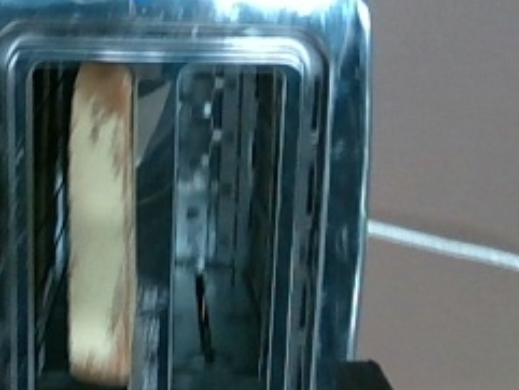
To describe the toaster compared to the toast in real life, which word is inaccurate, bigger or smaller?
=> smaller
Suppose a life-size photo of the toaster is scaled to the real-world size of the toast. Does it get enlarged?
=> no
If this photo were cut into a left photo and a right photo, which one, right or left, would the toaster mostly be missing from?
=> right
